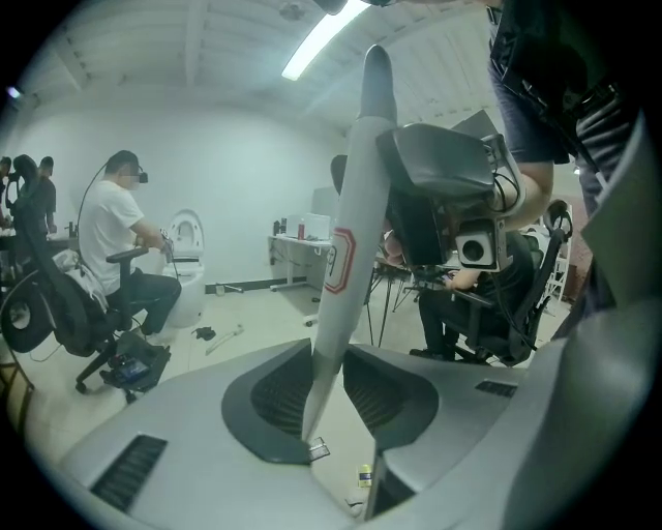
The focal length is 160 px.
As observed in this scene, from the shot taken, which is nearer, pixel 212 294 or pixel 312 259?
pixel 212 294

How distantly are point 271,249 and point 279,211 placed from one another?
21.15 inches

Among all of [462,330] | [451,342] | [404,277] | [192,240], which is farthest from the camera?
[404,277]

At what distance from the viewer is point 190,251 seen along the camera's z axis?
3.975ft

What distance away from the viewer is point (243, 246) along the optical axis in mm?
1849

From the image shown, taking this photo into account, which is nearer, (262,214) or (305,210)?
(262,214)

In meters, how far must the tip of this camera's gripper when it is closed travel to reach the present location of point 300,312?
1.592

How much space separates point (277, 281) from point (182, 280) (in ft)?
4.059

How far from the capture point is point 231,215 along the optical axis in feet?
5.538

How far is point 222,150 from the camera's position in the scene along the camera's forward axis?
1.443 m

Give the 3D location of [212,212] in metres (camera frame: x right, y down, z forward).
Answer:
(-1.329, -0.555, 1.553)

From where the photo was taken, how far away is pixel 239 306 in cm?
152.1

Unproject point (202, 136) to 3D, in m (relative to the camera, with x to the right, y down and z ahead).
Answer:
(-1.455, -1.459, 1.241)

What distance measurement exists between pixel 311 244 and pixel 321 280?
1.084 m

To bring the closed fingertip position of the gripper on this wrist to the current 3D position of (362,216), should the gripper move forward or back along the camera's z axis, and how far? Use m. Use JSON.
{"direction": "back", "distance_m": 0.043}

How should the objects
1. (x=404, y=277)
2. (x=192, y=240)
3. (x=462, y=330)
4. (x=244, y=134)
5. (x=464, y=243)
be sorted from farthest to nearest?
(x=404, y=277), (x=244, y=134), (x=192, y=240), (x=462, y=330), (x=464, y=243)

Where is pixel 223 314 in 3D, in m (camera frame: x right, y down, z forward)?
(-1.004, 0.531, 1.331)

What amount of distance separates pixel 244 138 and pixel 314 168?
1.094 meters

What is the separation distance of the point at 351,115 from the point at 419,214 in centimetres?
306.7

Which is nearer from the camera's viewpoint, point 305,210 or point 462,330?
point 462,330

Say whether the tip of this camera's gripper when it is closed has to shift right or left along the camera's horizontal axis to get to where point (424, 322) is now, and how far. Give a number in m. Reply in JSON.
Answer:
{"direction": "right", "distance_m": 0.673}

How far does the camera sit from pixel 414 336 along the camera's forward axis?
126.9 centimetres

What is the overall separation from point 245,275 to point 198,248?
767 millimetres

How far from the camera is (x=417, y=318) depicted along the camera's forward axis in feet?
5.256

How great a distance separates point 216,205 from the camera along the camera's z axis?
5.127 feet

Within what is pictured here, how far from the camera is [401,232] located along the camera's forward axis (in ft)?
0.365

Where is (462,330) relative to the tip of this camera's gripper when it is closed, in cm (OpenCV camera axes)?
(74.4, 33.6, 54.6)
